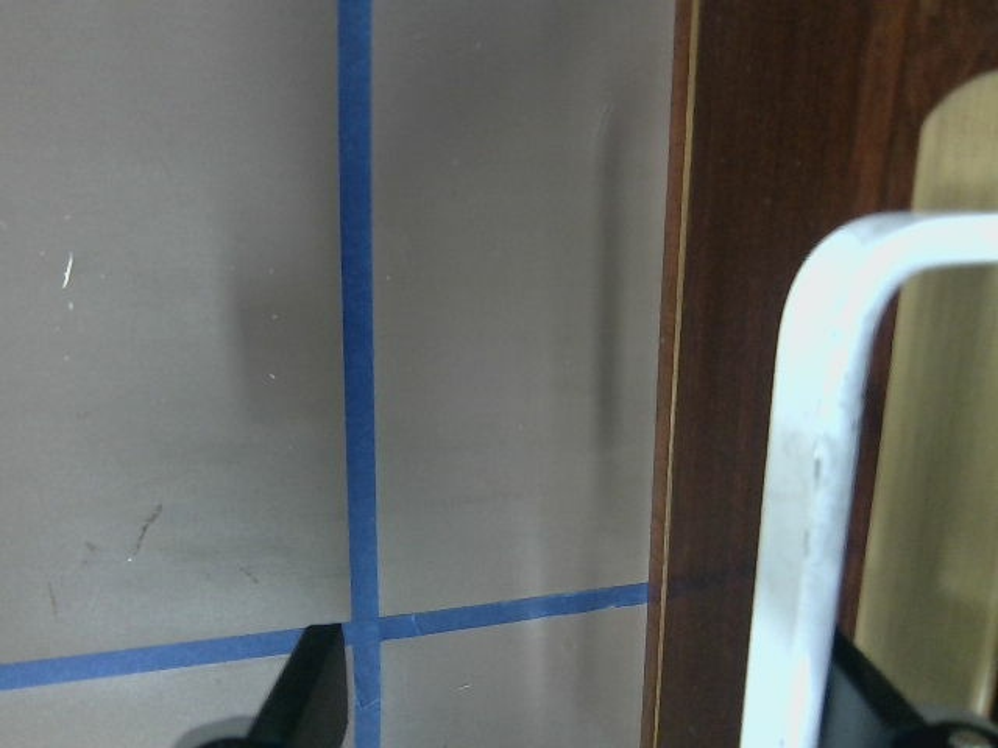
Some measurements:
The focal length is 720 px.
Question: What's the hand-relative offset to the handle seen at (811, 469) (cm)?
Answer: right by 4.4 centimeters / up by 4.3 centimeters / back by 2.3 centimeters

